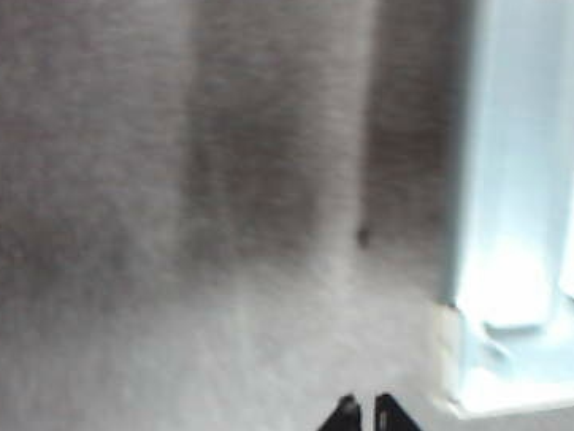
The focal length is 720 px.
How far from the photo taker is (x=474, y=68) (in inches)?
5.03

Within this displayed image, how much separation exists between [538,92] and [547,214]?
0.077 feet

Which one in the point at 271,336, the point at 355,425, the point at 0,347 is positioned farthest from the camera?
the point at 271,336

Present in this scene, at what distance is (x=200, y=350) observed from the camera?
0.490ft

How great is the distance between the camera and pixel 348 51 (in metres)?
0.157

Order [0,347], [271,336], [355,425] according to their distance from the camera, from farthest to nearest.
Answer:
[271,336] → [0,347] → [355,425]

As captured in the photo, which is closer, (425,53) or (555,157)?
(555,157)

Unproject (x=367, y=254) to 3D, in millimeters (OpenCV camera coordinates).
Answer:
(18, 9, 164)

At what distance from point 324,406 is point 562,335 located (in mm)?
56

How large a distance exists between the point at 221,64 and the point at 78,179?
3.5 cm

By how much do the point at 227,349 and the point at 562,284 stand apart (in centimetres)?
7.0

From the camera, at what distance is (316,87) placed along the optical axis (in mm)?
155

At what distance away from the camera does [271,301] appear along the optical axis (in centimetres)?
15.5

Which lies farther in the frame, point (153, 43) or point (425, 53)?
point (425, 53)

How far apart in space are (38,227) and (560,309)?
0.329 ft

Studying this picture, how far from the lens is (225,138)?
0.483 feet

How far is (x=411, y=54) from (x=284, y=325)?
6.8cm

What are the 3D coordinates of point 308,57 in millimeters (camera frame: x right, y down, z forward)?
(5, -33, 153)

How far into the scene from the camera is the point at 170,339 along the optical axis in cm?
14.6

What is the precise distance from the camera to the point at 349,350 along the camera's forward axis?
0.165m

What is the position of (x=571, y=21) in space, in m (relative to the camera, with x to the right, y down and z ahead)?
(0.054, -0.037, 0.134)

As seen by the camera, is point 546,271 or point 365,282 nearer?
point 546,271

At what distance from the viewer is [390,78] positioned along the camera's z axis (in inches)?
6.38
